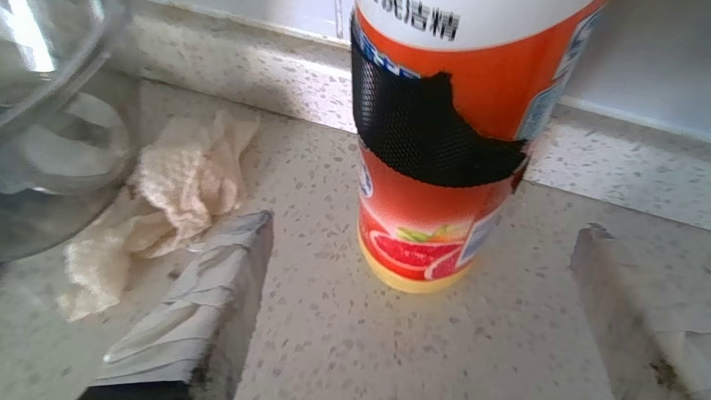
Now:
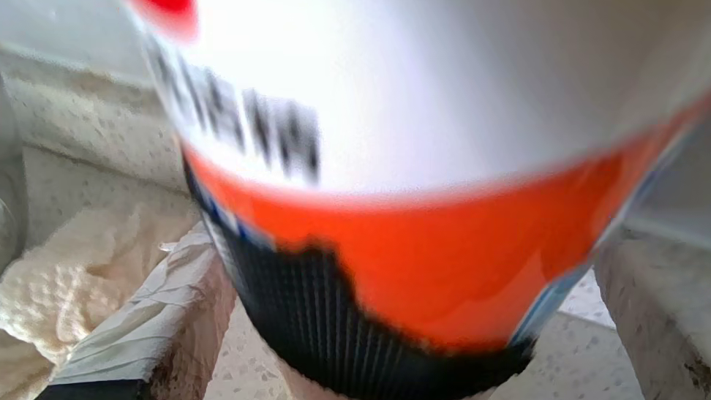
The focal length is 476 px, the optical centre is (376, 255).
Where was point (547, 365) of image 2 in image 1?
[534, 222]
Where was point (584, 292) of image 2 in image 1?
[562, 167]
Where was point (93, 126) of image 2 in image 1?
[177, 49]
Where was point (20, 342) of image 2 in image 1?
[155, 210]
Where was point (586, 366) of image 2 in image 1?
[563, 223]
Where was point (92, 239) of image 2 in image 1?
[191, 138]
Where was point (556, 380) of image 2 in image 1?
[541, 233]
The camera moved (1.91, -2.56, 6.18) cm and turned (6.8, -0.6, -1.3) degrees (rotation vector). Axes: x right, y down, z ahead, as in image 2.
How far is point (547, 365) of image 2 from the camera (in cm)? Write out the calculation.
Match in image 1: (534, 222)
Lens distortion: small
With the camera's turn undone = (534, 222) rotated by (-6.8, 0.6, 1.3) degrees = (540, 282)
Parallax in y = 282 - 365 = -83 px
Pixels from centre = 282 - 255 = 27 px
Depth = (focal length × move down - pixels from centre × move ahead) / parallax = (476 × (-2.56) - 27 × 6.18) / (-83) = (-1218.56 - 166.86) / (-83) = -1385.42 / (-83) = 16.7 cm
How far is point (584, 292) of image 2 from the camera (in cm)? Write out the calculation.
Match in image 1: (562, 167)
Lens distortion: small
With the camera's turn undone = (562, 167) rotated by (-6.8, 0.6, 1.3) degrees = (566, 228)
Parallax in y = 228 - 292 = -64 px
Pixels from centre = 228 - 255 = -27 px
Depth = (focal length × move down - pixels from centre × move ahead) / parallax = (476 × (-2.56) - (-27) × 6.18) / (-64) = (-1218.56 - (-166.86)) / (-64) = -1051.7 / (-64) = 16.4 cm
